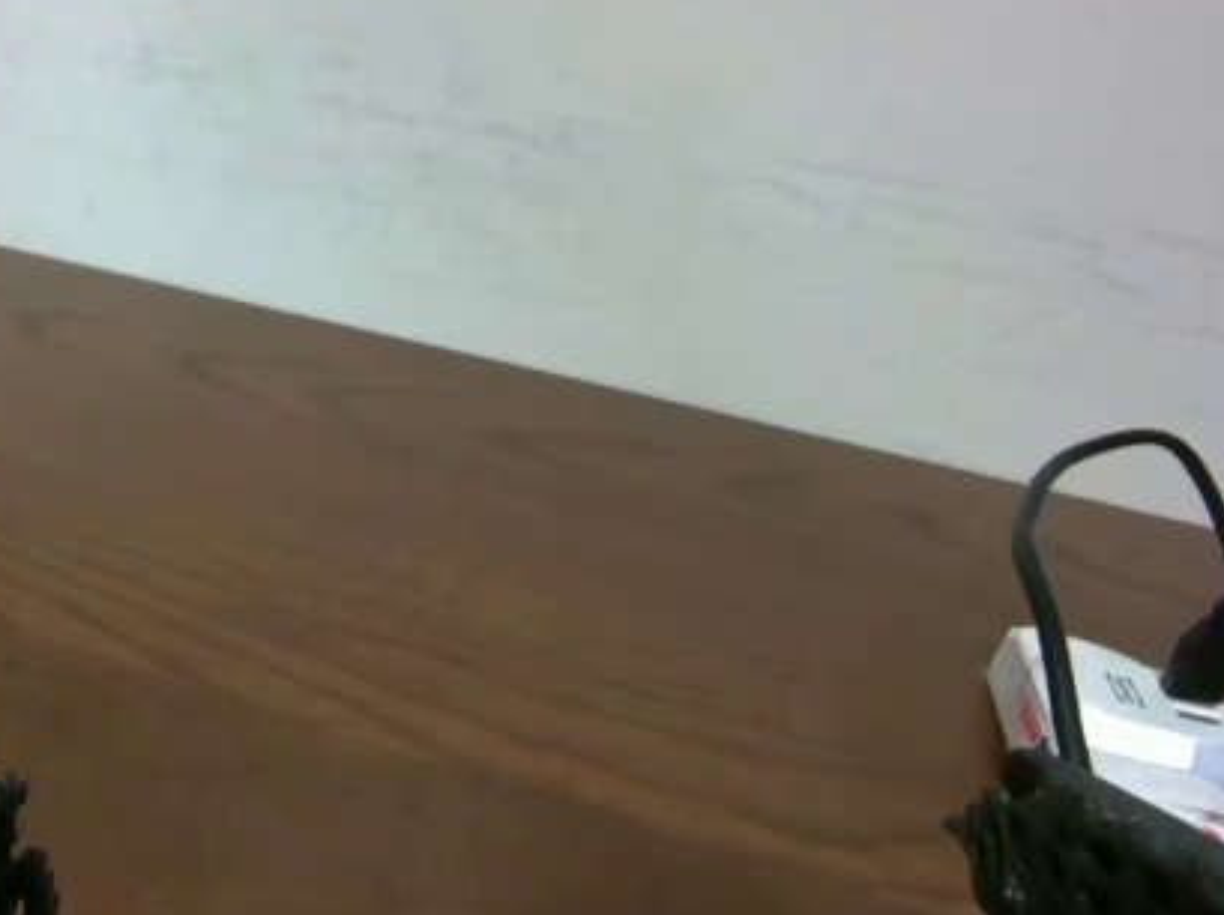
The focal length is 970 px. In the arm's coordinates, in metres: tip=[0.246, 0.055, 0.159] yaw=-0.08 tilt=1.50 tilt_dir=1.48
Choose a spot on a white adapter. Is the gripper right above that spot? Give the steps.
White adapter: at (1180, 749)
Spot straight below the gripper: below the picture
Gap right in the picture ≈ 0.238 m
Gap up in the picture ≈ 0.168 m
Picture right, in the arm's axes = (cos(yaw), sin(yaw)) = (cos(-0.08), sin(-0.08)) = (0.997, -0.080)
Picture up, in the arm's axes = (-sin(yaw), cos(yaw)) = (0.080, 0.997)
Move = gap right × picture right + gap up × picture up = 0.238 × (0.997, -0.080) + 0.168 × (0.080, 0.997) = (0.251, 0.148) m
New position = tip + move = (0.246, 0.055) + (0.251, 0.148) = (0.497, 0.203) m
Distance to move = √(0.251² + 0.148²) = 0.291 m
Lined up (within 0.02 m)? 0.291 ≥ 0.02, so no
